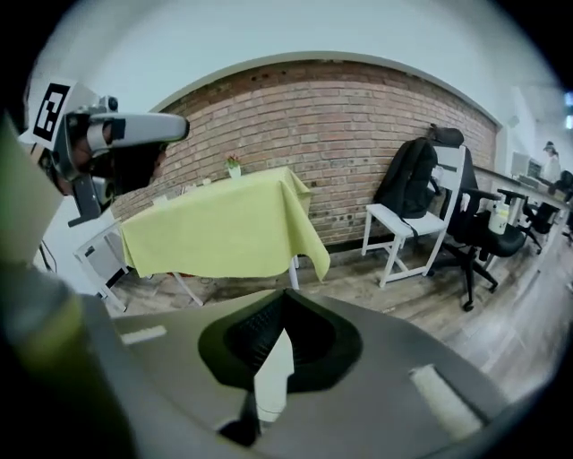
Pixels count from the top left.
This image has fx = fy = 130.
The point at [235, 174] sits 76.2 centimeters from the camera.
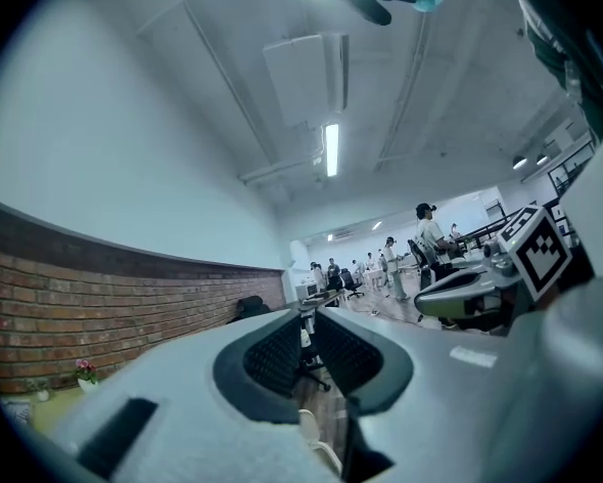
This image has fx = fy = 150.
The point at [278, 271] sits 346.1 centimeters from the camera.
